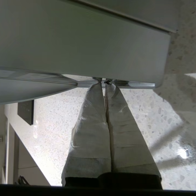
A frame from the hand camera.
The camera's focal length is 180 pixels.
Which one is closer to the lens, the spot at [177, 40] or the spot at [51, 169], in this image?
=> the spot at [177, 40]
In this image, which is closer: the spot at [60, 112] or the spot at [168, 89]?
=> the spot at [168, 89]
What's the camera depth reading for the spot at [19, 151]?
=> ~104.3 centimeters
